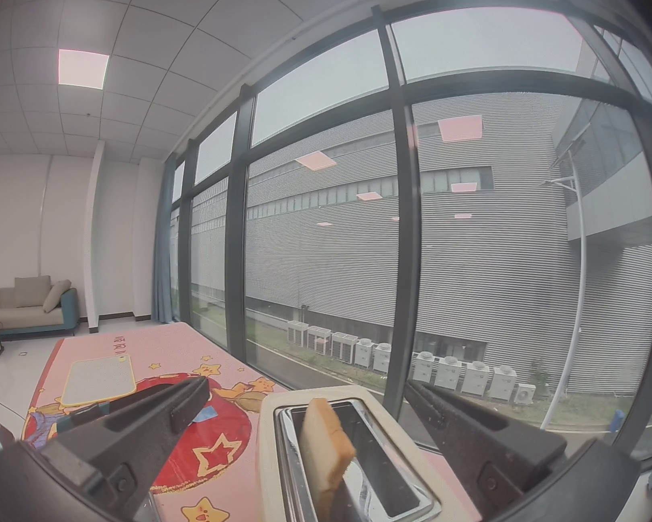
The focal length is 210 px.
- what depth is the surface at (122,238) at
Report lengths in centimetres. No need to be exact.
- 264 cm.
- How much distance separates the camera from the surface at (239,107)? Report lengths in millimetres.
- I'd say 1761 mm.
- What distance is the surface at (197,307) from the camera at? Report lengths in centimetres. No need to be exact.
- Roughly 250 cm.
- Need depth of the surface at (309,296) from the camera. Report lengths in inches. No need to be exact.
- Its depth is about 54 in.
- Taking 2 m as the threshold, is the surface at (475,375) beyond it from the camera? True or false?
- False
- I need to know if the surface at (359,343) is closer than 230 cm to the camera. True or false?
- True
